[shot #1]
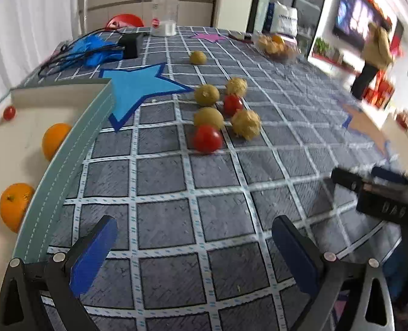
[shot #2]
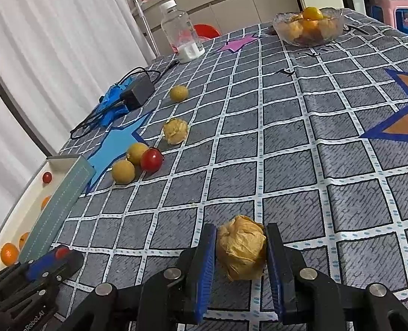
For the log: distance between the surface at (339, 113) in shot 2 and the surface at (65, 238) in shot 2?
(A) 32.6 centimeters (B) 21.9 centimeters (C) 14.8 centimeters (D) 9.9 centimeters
A
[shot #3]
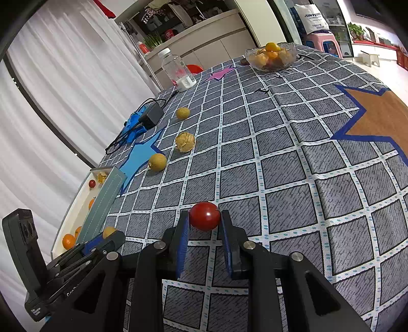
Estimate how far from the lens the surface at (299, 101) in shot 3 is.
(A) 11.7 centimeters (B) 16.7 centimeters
B
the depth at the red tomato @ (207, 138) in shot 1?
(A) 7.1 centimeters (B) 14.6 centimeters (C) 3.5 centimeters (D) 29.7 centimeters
B
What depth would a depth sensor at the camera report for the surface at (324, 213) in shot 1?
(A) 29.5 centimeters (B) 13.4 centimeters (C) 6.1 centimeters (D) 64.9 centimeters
B
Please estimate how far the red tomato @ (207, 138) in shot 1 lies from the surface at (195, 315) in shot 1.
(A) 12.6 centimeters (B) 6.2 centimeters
A
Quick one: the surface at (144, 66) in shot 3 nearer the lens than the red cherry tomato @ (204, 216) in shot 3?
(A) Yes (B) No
B
